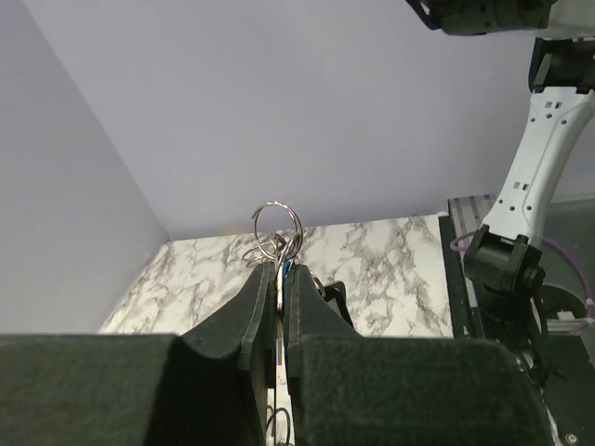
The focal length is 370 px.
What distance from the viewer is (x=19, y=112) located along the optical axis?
67.5cm

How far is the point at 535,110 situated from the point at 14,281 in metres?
0.849

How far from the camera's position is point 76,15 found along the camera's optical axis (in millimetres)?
700

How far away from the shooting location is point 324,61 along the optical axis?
667 mm

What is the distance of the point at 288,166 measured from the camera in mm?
820

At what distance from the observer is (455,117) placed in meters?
0.684

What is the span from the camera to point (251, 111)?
0.758m

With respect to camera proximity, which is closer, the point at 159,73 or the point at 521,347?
the point at 521,347

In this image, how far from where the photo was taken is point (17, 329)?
0.624 m

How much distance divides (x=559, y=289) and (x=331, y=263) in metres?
0.384

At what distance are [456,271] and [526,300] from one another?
0.152 metres

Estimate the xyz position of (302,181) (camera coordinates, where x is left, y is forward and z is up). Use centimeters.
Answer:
(-0.5, 83.6, 10.5)

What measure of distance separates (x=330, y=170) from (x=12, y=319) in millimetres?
663

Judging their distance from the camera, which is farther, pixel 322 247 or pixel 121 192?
pixel 121 192

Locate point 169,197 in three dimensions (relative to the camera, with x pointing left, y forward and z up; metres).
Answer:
(0.341, 0.947, 0.078)

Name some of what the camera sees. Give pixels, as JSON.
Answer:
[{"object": "blue-headed key", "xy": [284, 275]}, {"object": "keyring", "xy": [277, 226]}]

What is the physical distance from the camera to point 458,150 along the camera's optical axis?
72.2 cm

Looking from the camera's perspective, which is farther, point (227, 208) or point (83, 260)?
point (227, 208)
